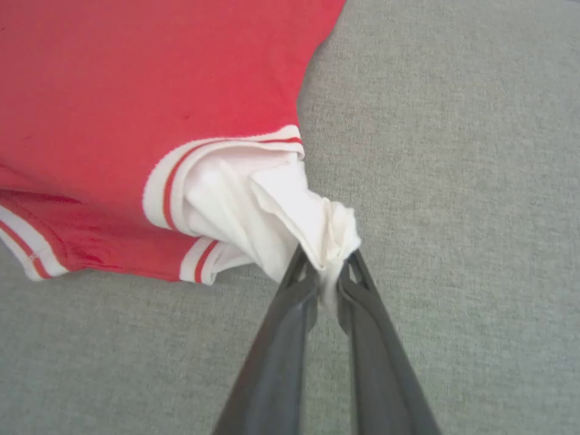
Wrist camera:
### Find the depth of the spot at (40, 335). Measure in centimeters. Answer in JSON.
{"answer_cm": 15.6}

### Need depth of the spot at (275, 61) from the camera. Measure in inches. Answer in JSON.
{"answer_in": 7.5}

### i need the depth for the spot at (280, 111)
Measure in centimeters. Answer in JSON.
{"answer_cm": 17.2}

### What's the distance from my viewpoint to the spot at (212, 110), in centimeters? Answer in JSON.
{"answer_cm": 17.7}

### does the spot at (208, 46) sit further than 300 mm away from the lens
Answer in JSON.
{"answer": false}

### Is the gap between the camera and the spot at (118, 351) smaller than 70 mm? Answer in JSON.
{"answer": false}

